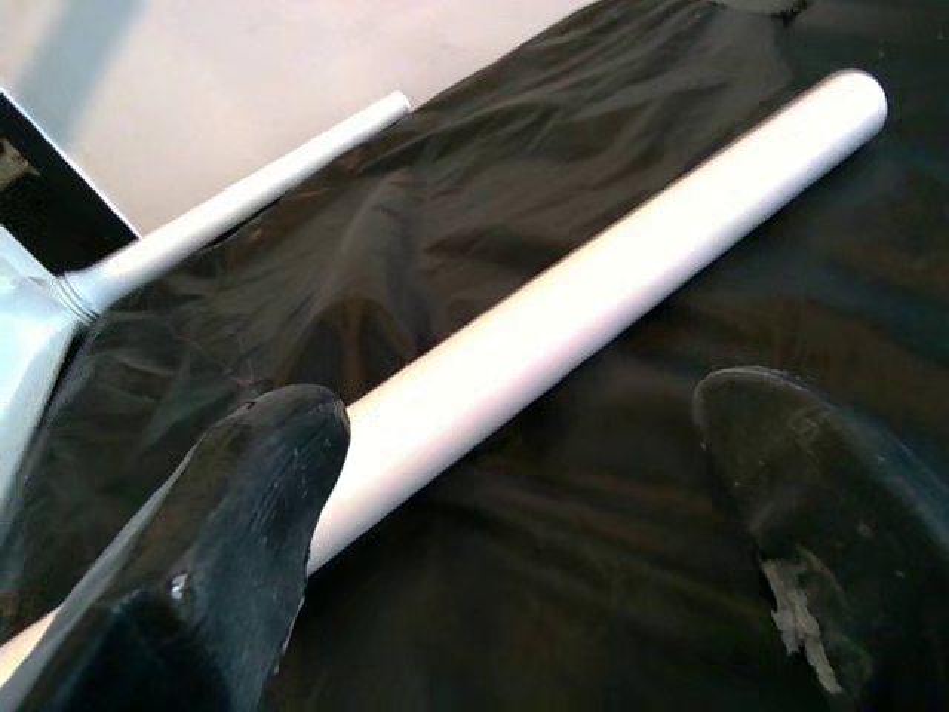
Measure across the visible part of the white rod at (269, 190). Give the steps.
Actual span ≈ 33.9 cm
Edges: (69, 302), (398, 119)
Apparent span = √((398 − 69)² + (302 − 119)²) = 376 px
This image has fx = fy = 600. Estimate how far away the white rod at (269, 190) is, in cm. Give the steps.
Depth = focal length × actual span ÷ apparent span = 600 × 33.9 ÷ 376 = 54.1 cm
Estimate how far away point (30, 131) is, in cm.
59.2
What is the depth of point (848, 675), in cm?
6.8
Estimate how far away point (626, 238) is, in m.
0.20
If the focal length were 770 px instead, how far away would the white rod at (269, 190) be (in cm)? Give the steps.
Depth = focal length × actual span ÷ apparent span = 770 × 33.9 ÷ 376 = 69.4 cm
